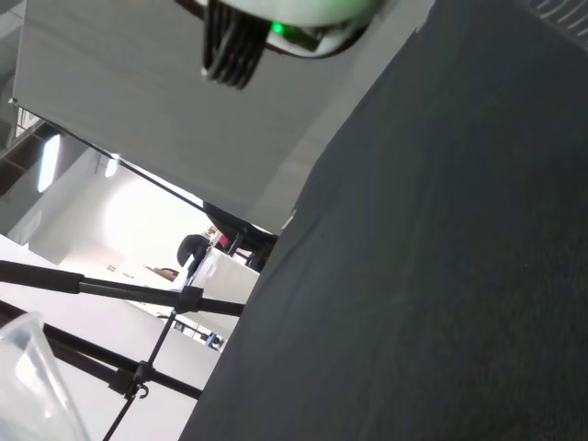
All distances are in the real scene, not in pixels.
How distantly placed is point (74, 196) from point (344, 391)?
8043 mm

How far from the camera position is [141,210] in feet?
25.804

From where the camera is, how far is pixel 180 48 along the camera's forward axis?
1686 millimetres

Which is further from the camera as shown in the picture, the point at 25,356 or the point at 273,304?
the point at 273,304

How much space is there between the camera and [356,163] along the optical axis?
2.053ft

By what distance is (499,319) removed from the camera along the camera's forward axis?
19.3 centimetres

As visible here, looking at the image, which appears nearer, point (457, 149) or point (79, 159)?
point (457, 149)

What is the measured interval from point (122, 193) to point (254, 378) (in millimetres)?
7808

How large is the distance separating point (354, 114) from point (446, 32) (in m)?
0.321

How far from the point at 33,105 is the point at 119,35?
469mm

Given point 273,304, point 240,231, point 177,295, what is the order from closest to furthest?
point 273,304, point 177,295, point 240,231

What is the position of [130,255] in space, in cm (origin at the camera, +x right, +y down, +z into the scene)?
(-224.0, 46.7, 762.8)

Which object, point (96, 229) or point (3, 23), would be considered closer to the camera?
point (3, 23)

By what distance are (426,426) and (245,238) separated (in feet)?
12.269

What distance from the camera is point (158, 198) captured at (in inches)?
313.24

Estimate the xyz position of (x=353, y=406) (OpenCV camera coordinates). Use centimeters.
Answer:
(2.7, 8.7, 26.3)

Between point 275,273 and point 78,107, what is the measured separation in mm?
1447

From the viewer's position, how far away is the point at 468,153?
31.1cm

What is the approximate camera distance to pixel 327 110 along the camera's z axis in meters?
1.801

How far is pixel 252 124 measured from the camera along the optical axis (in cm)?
187.3

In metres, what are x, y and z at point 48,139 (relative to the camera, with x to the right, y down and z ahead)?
(-3.357, -1.116, 7.664)

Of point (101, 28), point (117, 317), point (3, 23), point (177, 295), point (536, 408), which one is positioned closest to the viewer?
point (536, 408)

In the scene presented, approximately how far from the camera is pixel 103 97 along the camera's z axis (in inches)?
73.04
